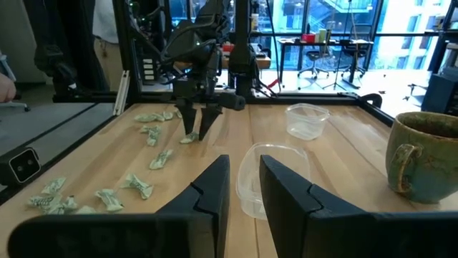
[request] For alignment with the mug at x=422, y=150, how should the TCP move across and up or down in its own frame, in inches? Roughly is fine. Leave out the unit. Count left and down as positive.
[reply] (-9, 3)
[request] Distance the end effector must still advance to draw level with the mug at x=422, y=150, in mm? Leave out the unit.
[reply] 168
